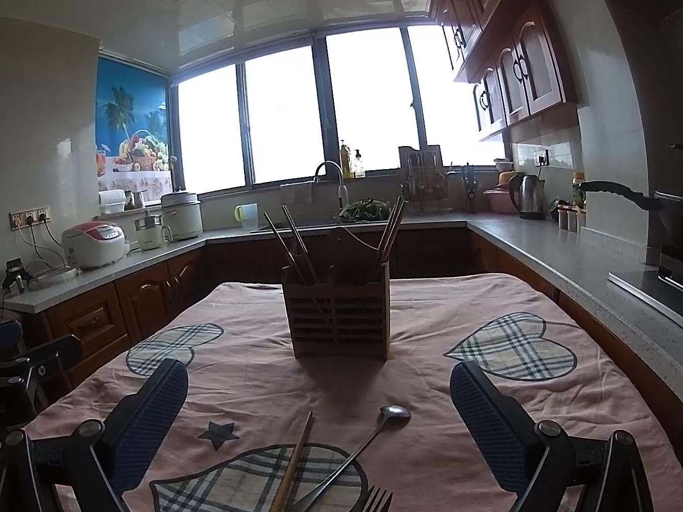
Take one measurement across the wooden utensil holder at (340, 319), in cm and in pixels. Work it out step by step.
True size: about 14.5 cm
Edges: (290, 327), (389, 311)
Apparent size = sqrt((389 - 290)^2 + (327 - 311)^2) = 100 px
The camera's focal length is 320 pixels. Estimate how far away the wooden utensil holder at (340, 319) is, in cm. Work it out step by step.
Depth = focal length * true size / apparent size = 320 * 14.5 / 100 = 46.4 cm
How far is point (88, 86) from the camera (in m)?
1.30
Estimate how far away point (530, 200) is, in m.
1.27
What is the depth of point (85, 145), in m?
1.38
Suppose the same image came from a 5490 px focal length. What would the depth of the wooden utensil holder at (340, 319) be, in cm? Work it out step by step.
Depth = focal length * true size / apparent size = 5490 * 14.5 / 100 = 796.0 cm
